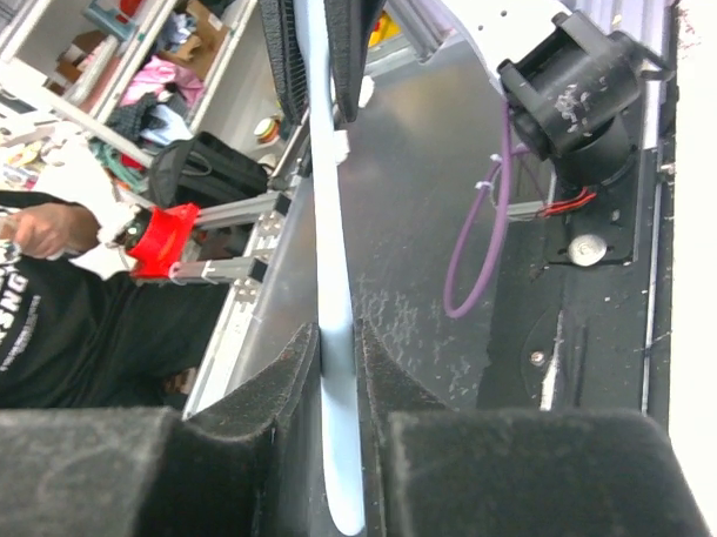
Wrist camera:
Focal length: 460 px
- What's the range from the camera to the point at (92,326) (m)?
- 0.901 m.
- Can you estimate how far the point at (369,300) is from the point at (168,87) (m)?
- 1.667 m.
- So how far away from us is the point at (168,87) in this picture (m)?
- 1.814 m.
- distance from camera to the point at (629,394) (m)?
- 0.328 m.
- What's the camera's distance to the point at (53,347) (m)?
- 0.846 m.
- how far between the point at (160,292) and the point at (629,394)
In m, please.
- 0.862 m.
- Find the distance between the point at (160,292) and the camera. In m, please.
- 0.944 m.
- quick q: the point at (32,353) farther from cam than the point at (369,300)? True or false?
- True.
